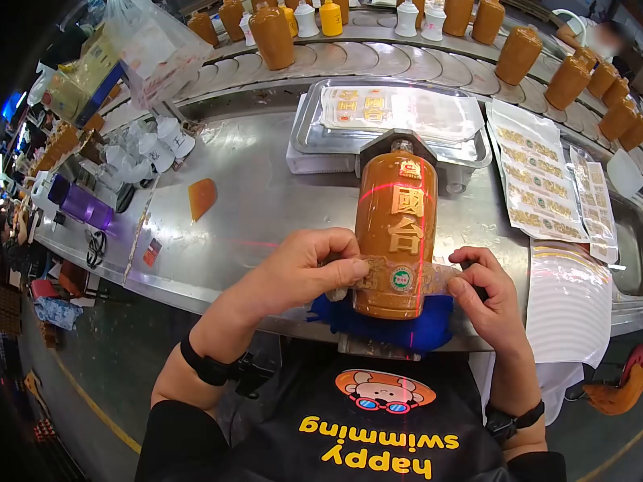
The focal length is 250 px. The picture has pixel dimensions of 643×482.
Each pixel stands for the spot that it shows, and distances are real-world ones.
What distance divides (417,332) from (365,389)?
0.09 meters

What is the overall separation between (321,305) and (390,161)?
0.633ft

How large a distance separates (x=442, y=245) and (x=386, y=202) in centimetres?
16.2

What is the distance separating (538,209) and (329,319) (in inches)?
15.48

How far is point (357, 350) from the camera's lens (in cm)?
28.5

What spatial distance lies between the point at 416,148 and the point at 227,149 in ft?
1.20

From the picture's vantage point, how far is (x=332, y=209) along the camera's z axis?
372 mm

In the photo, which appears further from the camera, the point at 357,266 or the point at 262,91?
the point at 262,91

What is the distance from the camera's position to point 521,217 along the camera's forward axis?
29.7 cm

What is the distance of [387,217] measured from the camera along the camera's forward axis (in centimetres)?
21.7

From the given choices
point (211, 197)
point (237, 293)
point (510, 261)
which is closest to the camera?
point (237, 293)

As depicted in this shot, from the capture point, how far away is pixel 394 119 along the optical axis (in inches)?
13.63

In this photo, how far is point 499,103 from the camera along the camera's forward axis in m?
0.35

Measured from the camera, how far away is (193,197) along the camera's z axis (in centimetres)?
42.3

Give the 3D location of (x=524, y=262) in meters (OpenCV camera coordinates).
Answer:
(0.316, 0.031, 0.292)

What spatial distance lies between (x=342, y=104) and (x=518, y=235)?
1.197ft

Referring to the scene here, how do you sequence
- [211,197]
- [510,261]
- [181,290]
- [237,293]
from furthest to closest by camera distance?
[211,197] → [181,290] → [510,261] → [237,293]

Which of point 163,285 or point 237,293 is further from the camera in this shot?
point 163,285

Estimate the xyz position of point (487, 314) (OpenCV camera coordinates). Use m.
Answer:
(0.161, 0.071, 0.196)

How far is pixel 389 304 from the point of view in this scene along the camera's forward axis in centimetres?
21.3

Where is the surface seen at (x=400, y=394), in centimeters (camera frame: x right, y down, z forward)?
(8.6, 17.6, 23.4)

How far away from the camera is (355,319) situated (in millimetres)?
287
